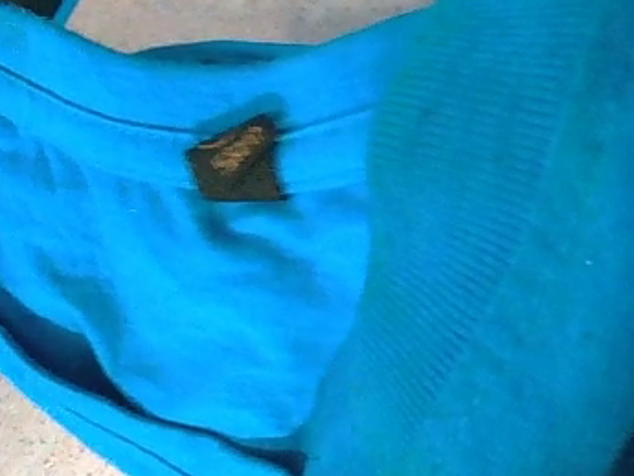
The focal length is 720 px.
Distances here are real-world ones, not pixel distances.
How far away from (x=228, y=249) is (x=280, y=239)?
0.012 m

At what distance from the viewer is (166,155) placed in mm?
146

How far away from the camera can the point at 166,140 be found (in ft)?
0.474

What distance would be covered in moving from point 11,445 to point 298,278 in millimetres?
378

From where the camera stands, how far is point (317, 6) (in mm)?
422

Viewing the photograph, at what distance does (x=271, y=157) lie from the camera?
0.134m

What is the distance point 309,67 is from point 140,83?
1.38 inches

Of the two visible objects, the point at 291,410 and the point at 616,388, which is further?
the point at 291,410

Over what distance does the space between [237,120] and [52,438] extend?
0.347 meters

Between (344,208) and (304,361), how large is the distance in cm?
3.5

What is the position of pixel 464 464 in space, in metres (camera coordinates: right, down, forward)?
(0.013, 0.021, 0.064)

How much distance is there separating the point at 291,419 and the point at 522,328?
0.332 feet

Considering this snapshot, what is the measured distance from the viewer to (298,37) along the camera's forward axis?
42.2 centimetres

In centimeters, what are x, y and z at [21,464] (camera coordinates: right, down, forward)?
(-17.1, 13.3, 43.9)

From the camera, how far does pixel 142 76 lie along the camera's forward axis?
0.141 meters

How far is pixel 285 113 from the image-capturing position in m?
0.131

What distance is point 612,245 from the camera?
6.0cm

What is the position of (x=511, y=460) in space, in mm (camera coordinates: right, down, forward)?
(17, 19, 60)

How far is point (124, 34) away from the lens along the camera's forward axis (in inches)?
23.70
